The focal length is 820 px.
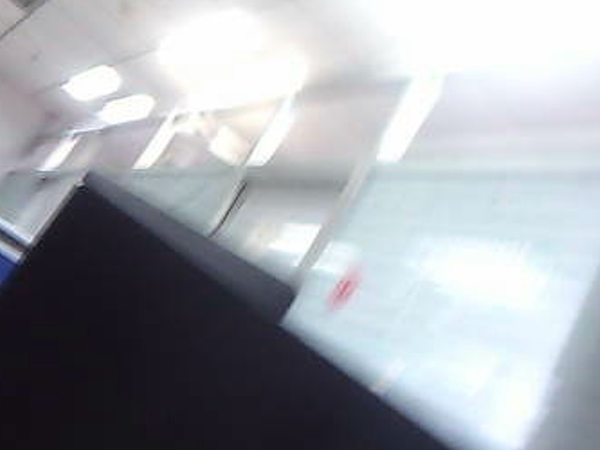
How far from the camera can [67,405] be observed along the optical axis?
0.57m

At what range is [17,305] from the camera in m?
0.56

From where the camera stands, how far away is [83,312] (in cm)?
57.2

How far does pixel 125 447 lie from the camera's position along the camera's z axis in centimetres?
57.7

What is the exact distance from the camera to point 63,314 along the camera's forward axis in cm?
56.8

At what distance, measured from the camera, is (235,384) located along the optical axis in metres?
0.60

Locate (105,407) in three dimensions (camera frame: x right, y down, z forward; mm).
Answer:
(-131, 123, 574)

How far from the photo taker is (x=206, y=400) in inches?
23.40

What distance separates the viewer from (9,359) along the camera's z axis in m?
0.56

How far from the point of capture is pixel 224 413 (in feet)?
1.96
